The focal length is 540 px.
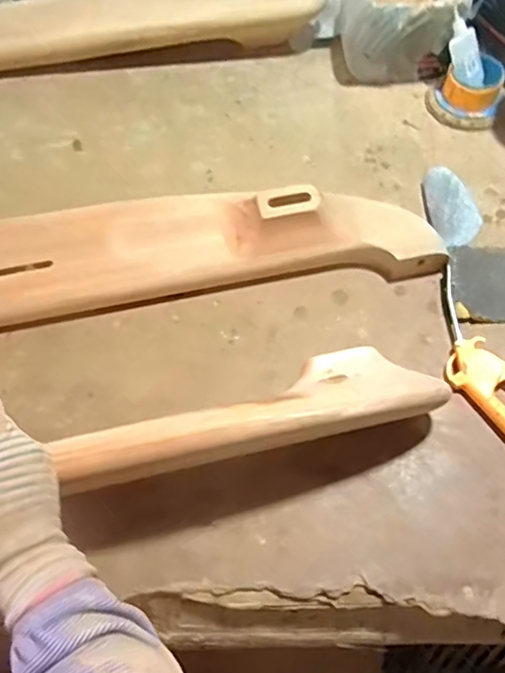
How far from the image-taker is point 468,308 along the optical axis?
616 mm

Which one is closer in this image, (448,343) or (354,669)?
(448,343)

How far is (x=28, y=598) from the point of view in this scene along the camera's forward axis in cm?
33.0

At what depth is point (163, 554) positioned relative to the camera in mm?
528

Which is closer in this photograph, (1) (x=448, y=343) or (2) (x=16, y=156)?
(1) (x=448, y=343)

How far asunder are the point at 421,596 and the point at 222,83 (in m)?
0.74

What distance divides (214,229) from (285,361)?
0.18m

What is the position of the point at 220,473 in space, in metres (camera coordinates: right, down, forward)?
(-0.033, 0.142, 0.559)

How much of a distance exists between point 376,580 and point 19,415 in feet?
1.35

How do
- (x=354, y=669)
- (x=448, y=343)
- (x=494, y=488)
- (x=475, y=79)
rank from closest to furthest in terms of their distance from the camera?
(x=494, y=488), (x=448, y=343), (x=475, y=79), (x=354, y=669)

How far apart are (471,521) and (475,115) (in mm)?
548

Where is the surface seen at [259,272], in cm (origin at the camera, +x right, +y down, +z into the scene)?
(0.9, -7.5, 63.9)

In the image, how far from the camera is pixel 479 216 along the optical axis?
0.69m

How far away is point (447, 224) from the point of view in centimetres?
66.8

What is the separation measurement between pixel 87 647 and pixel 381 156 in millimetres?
664

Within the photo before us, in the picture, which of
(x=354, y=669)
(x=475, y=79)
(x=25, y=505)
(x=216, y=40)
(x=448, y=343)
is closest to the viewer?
(x=25, y=505)

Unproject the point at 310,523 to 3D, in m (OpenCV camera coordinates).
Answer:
(0.058, 0.184, 0.526)

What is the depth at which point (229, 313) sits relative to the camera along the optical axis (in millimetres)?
642

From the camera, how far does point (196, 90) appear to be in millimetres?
840

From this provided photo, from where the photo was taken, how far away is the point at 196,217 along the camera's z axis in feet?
2.17

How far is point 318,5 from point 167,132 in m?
0.30

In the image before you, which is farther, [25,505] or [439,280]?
[439,280]

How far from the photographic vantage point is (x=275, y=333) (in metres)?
0.63
